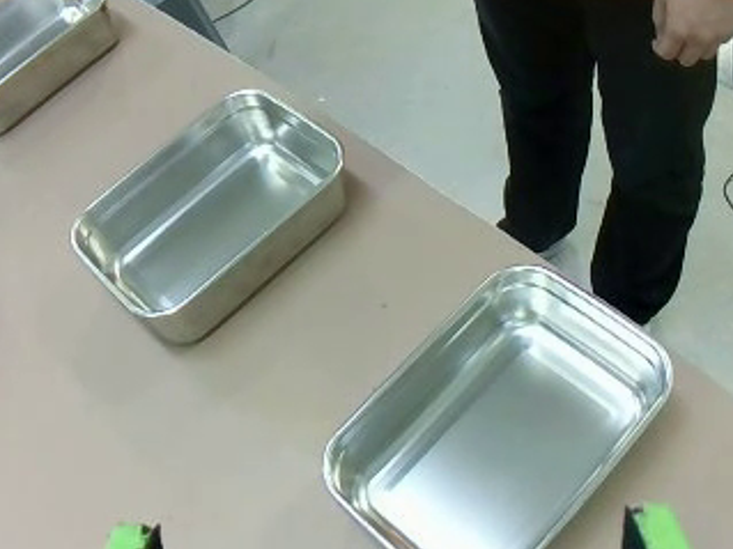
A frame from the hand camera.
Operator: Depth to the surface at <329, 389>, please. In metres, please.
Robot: 0.529m
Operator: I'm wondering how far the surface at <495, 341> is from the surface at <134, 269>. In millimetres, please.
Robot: 277mm
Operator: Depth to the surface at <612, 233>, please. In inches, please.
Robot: 50.9in
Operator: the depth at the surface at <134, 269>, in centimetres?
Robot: 61.1cm
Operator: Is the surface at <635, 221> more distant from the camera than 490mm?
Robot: yes
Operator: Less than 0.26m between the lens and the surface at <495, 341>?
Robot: no
